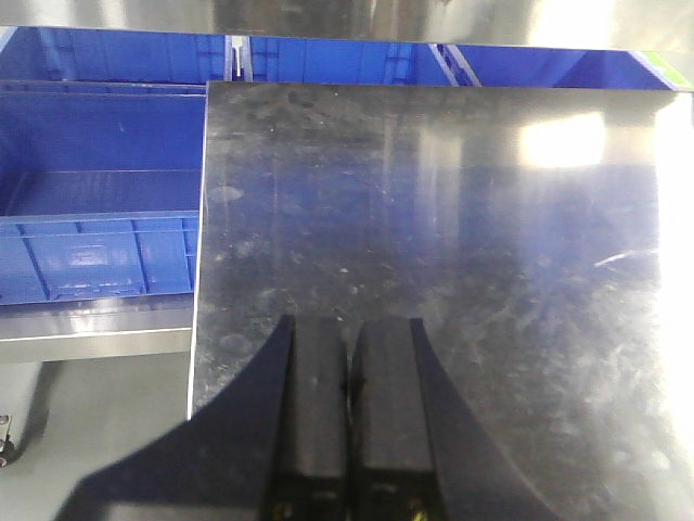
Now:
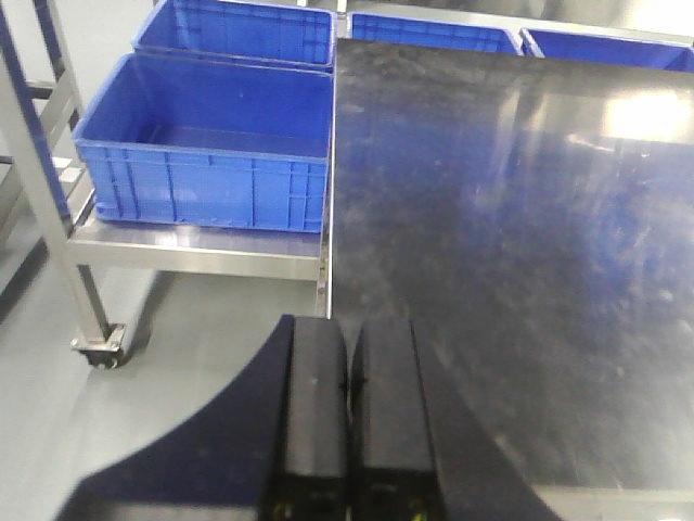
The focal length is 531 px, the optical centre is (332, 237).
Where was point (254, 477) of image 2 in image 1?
on the gripper
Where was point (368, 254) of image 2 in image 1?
hidden
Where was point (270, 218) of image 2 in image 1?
[167, 281]
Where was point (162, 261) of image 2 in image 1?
[36, 350]
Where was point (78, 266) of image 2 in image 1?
out of view
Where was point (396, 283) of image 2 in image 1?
hidden
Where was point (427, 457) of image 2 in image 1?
on the gripper
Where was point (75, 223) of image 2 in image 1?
out of view
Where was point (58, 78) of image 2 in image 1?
out of view
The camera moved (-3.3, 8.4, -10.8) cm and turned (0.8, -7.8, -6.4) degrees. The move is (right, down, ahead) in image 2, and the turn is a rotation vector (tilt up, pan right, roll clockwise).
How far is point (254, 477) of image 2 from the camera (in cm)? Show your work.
Match in image 1: it moves with the camera, so can't triangulate
Estimated depth ≈ 6.5 cm
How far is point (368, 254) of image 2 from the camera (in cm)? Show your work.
Match in image 1: hidden, so can't triangulate
Estimated depth ≈ 34.7 cm
